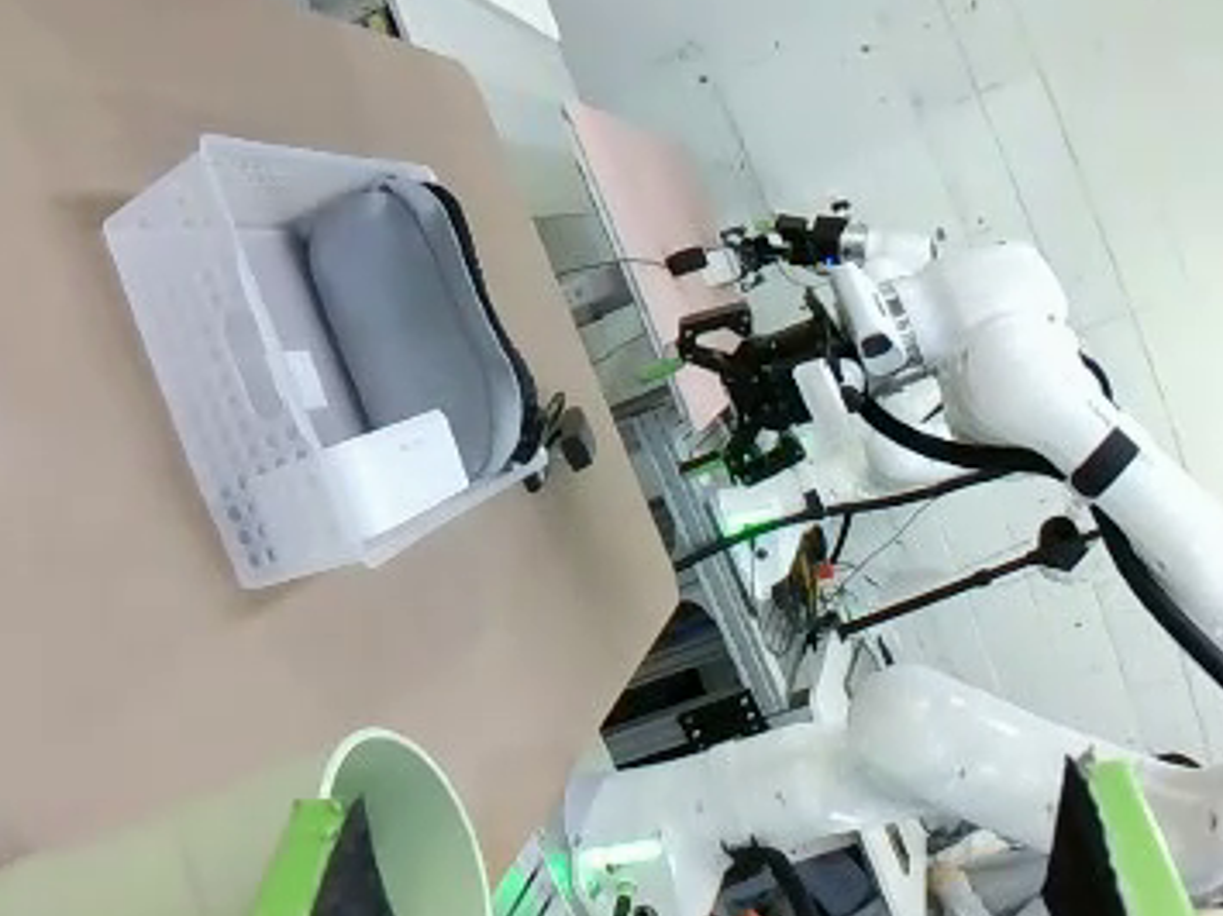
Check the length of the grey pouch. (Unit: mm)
The longest side of the grey pouch is approximately 188 mm.

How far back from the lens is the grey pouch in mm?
The grey pouch sits 735 mm from the camera.

